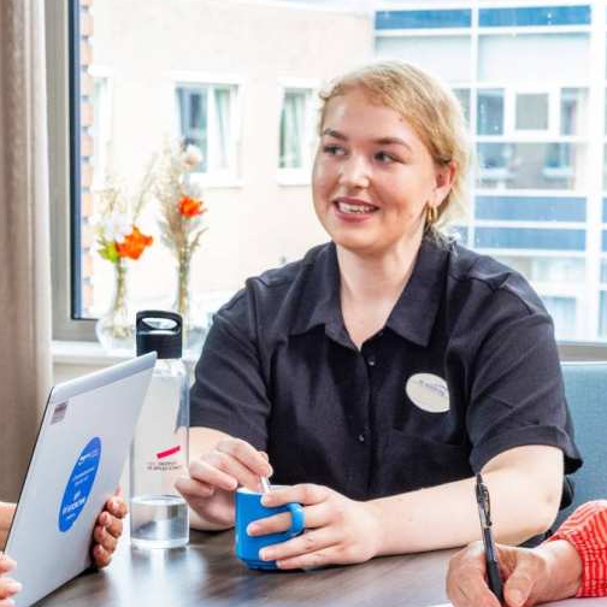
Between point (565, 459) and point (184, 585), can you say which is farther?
point (565, 459)

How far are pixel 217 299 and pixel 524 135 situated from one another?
84cm

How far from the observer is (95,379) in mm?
1638

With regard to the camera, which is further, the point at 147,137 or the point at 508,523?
the point at 147,137

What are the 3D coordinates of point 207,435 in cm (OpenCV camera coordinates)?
(-13, 18, 223)

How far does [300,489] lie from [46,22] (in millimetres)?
2427

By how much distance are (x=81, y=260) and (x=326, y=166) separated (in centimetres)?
186

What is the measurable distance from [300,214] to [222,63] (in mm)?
417

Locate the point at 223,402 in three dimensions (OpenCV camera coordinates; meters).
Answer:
(-0.11, 0.14, 2.28)

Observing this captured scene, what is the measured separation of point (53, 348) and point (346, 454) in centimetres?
181

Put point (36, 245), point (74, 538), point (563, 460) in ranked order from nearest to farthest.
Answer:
point (74, 538) < point (563, 460) < point (36, 245)

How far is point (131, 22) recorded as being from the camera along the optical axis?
411 centimetres

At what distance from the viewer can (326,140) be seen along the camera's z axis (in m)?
2.41

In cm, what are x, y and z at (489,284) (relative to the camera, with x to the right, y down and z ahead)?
(26, -3, 232)

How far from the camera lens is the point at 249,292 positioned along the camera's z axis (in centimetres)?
239

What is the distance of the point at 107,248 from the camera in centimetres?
370

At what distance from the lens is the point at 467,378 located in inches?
88.9

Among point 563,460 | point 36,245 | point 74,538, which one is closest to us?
point 74,538

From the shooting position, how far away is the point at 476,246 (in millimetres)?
3789

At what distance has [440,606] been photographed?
168 centimetres

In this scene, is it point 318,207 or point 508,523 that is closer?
point 508,523

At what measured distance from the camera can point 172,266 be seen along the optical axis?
13.0ft

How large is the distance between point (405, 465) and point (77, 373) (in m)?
1.74
